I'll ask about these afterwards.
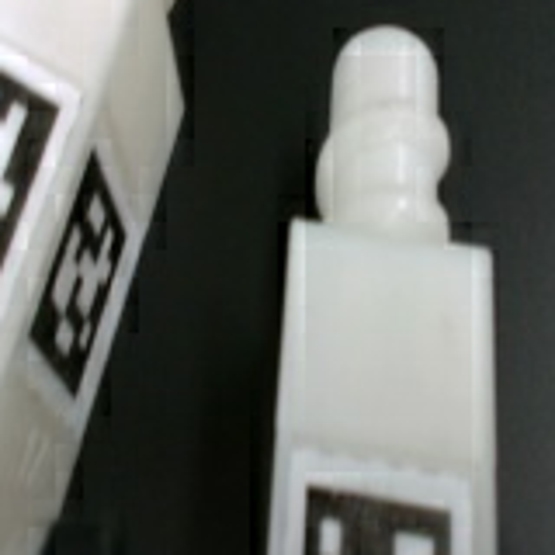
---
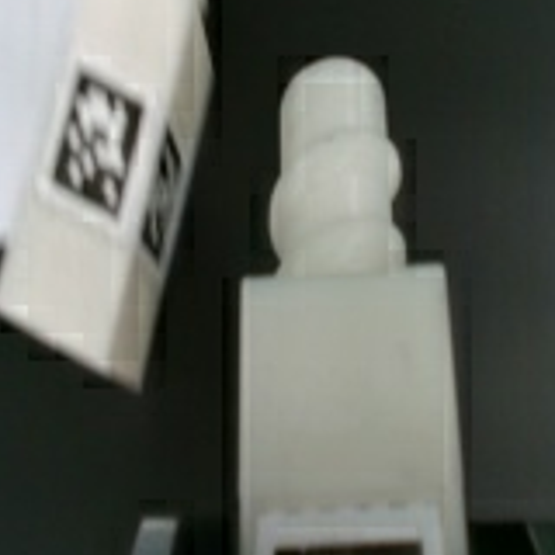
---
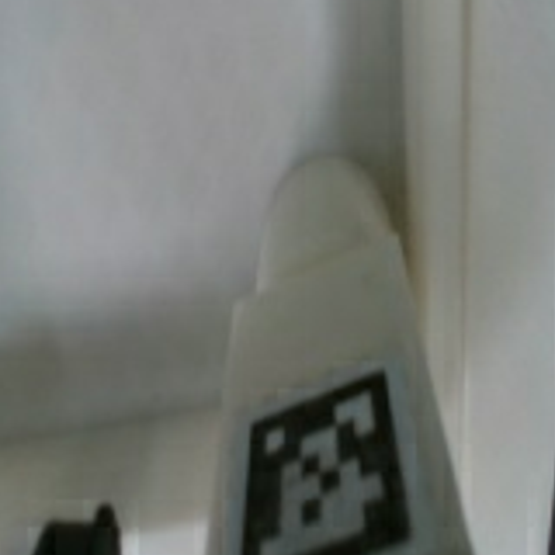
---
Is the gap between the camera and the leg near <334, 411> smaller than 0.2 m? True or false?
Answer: True.
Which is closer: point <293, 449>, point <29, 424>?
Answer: That's point <293, 449>.
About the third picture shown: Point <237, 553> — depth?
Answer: 0.070 m or so.
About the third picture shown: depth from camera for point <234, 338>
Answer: Around 0.097 m.
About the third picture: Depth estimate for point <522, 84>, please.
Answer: Around 0.092 m.
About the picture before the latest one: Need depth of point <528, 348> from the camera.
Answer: 0.162 m.
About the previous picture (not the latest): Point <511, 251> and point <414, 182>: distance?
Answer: It comes to 0.032 m.
